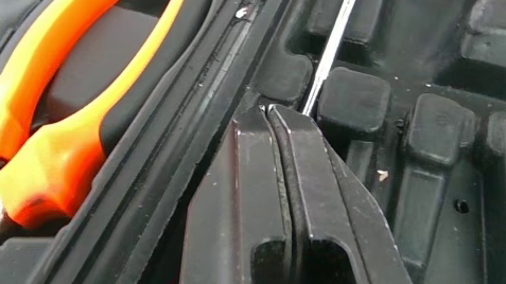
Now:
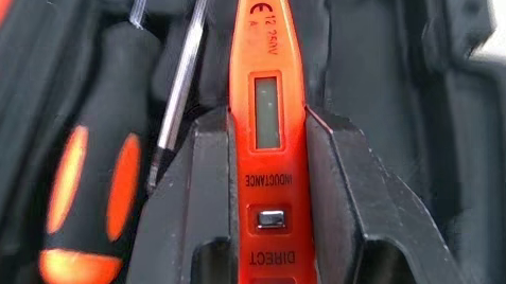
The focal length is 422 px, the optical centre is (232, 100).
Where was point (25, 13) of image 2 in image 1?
[169, 91]
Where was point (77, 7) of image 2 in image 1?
[236, 98]
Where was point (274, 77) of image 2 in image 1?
out of view
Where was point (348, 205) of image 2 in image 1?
on the gripper
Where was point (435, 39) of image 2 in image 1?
out of view
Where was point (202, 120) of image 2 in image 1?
on the gripper
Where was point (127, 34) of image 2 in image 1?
hidden
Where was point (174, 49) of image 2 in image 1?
hidden
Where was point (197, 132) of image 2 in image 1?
on the gripper
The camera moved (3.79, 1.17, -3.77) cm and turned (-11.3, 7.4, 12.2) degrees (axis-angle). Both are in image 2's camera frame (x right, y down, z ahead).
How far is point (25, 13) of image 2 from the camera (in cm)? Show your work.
Match in image 1: (169, 91)
Lens distortion: small
Corrected for the turn = (169, 91) rotated by (11.3, -7.4, -12.2) degrees = (100, 26)
Parallax in x = 100 - 25 = 75 px
Pixels from centre = 100 - 232 = -132 px
Depth = (focal length × move right - pixels from centre × move ahead) / parallax = (422 × 3.79 - (-132) × (-3.77)) / 75 = (1599.38 - 497.64) / 75 = 1101.74 / 75 = 14.7 cm
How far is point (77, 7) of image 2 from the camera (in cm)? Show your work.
Match in image 1: (236, 98)
Lens distortion: small
Corrected for the turn = (236, 98) rotated by (11.3, -7.4, -12.2) degrees = (171, 19)
Parallax in x = 171 - 77 = 94 px
Pixels from centre = 171 - 232 = -61 px
Depth = (focal length × move right - pixels from centre × move ahead) / parallax = (422 × 3.79 - (-61) × (-3.77)) / 94 = (1599.38 - 229.97) / 94 = 1369.41 / 94 = 14.6 cm
